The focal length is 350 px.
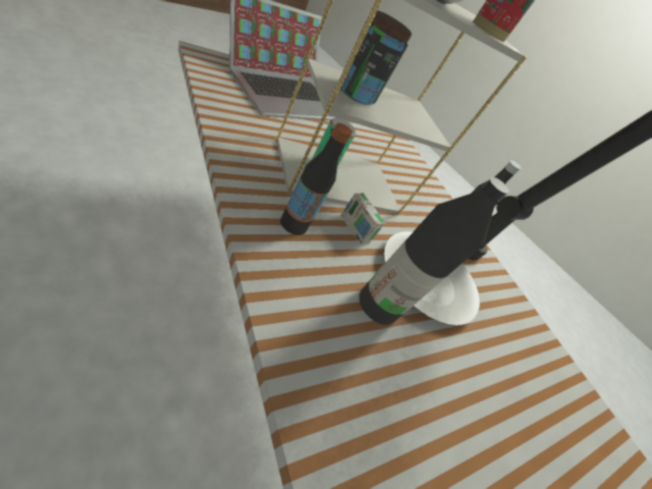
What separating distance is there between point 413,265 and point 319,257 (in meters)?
0.21

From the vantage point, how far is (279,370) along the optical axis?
0.50 m

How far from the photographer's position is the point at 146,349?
108.6cm

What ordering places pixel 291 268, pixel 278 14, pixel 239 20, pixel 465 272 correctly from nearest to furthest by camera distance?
pixel 291 268 → pixel 465 272 → pixel 239 20 → pixel 278 14

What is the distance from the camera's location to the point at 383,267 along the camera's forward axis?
599 mm

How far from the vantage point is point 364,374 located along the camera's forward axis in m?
0.55

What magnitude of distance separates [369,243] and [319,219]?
12.4 centimetres

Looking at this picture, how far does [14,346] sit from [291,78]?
1.12 m

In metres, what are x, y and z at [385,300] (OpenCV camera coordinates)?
(0.102, 0.095, 0.592)

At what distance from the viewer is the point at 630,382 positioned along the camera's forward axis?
6.876 ft

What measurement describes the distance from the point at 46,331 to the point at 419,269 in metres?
1.09

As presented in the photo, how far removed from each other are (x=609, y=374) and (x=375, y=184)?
214.8 centimetres

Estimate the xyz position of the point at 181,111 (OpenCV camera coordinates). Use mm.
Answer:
(-810, -747, 1941)

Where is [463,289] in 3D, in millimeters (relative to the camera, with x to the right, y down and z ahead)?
(313, 103, 788)

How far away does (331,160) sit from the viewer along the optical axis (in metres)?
0.58

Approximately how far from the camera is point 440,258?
0.50 m

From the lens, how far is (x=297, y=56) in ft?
3.64

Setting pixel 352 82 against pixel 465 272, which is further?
pixel 465 272

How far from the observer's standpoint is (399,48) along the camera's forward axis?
0.62 m

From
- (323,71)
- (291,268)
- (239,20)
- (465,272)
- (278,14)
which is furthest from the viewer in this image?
(278,14)

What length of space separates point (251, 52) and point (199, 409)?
1073 mm

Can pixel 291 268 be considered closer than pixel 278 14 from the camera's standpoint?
Yes

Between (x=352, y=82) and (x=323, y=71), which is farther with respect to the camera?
(x=323, y=71)
